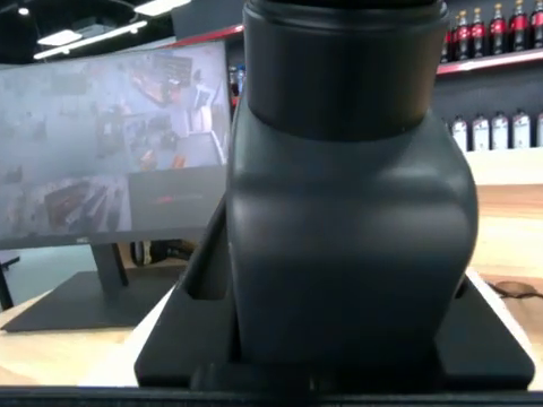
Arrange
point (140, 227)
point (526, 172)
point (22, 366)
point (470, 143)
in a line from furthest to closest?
point (470, 143) > point (140, 227) > point (22, 366) > point (526, 172)

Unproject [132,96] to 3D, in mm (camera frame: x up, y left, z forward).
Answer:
(154, 199, 544)

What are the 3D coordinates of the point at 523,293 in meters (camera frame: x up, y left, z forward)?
(-0.115, -0.323, 0.461)

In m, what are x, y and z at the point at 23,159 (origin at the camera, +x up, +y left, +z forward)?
(0.066, 0.373, 0.573)

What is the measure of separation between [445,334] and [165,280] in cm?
59.9

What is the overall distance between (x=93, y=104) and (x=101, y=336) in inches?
12.92

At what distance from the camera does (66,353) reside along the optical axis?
18.71 inches

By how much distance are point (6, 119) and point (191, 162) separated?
289 millimetres

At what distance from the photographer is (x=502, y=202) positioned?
47.1cm

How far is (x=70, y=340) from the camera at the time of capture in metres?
0.50

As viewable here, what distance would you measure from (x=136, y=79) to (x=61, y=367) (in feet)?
1.27

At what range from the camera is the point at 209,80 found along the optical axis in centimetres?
52.5

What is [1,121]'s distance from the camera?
1.864 ft

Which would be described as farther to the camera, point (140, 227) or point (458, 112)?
point (458, 112)

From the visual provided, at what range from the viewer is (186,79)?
529 mm

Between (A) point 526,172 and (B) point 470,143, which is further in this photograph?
(B) point 470,143

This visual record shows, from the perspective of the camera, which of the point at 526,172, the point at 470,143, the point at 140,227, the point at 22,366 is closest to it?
the point at 526,172

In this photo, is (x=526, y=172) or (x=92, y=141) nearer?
(x=526, y=172)

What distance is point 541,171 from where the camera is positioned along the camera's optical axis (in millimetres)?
370

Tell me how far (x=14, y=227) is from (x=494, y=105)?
1852mm

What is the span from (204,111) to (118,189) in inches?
6.83

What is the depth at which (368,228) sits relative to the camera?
2.20 inches

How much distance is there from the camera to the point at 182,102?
0.54m
